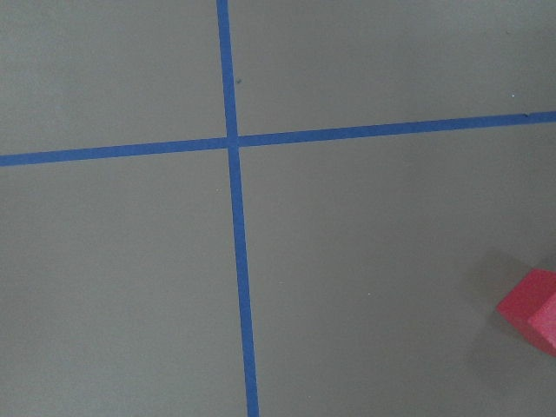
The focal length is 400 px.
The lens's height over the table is thirty-seven centimetres.
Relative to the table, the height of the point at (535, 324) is five centimetres.
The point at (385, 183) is zero centimetres above the table.
